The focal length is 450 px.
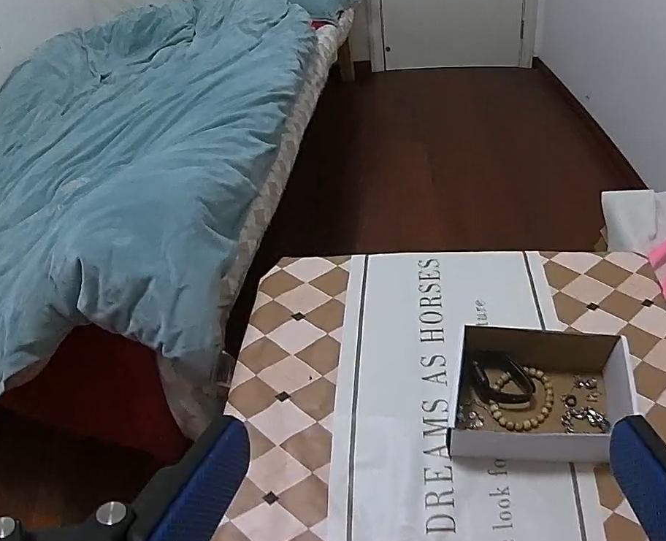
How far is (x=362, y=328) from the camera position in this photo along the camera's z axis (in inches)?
21.96

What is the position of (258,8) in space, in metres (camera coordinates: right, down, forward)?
(-0.317, -0.953, 1.438)

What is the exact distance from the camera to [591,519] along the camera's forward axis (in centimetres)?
33.1

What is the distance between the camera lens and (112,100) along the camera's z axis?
3.943ft

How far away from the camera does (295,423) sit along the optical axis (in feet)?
1.57

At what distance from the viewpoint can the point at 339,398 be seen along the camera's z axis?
0.49 metres

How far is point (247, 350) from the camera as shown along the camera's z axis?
0.56 metres

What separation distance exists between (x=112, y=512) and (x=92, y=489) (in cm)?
112.2

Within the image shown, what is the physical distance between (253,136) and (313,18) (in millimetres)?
1189

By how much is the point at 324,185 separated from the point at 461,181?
494 millimetres

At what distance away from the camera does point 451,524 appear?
365mm

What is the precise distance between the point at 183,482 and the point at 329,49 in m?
1.67

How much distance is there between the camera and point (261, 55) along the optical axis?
107.0 cm

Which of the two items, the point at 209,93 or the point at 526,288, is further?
the point at 209,93

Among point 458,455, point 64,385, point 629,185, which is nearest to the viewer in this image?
point 458,455

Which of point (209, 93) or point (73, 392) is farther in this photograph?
point (209, 93)

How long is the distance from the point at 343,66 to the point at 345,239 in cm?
137.9

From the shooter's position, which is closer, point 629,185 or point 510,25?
point 629,185

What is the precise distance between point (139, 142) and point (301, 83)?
0.46 metres

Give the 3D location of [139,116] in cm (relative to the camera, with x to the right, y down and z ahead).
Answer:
(-47.5, -36.1, 95.8)

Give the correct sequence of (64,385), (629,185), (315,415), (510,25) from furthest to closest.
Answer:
(510,25) > (629,185) > (64,385) > (315,415)

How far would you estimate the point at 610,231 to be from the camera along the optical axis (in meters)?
0.99

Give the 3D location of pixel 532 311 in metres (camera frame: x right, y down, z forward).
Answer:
(0.252, 0.052, 0.528)
